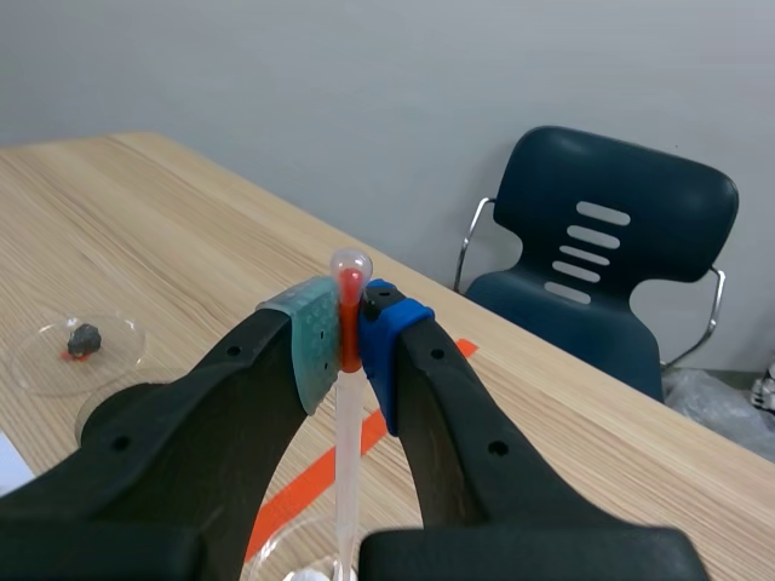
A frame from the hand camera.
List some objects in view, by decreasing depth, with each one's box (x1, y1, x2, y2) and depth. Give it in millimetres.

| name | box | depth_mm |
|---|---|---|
| clear plastic bag | [662, 369, 775, 462] | 1360 |
| dark blue chair | [454, 127, 739, 401] | 966 |
| clear petri dish | [74, 368, 186, 445] | 365 |
| dark gray rock | [68, 323, 102, 357] | 360 |
| clear petri dish | [7, 313, 145, 396] | 356 |
| orange tape strip | [245, 339, 477, 562] | 296 |
| white paper | [0, 432, 34, 496] | 285 |
| clear petri dish | [247, 517, 368, 581] | 278 |

